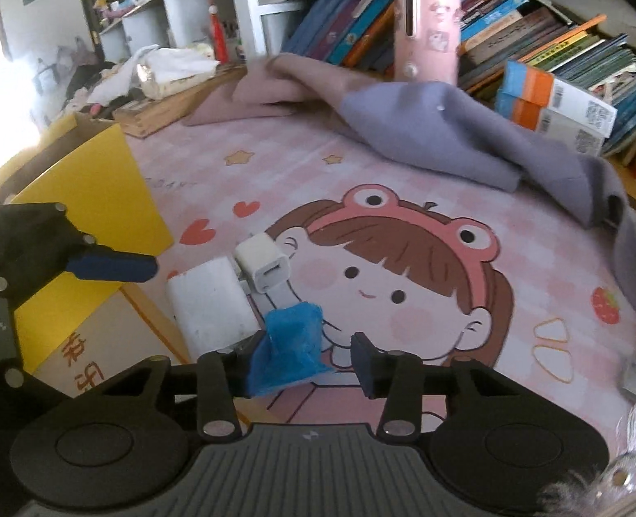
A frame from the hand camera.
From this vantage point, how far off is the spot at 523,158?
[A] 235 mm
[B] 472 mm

A

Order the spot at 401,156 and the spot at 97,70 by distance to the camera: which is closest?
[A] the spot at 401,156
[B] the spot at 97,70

A

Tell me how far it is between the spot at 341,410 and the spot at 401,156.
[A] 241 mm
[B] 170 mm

A

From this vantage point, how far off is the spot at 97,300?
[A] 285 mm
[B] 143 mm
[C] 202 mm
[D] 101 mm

C

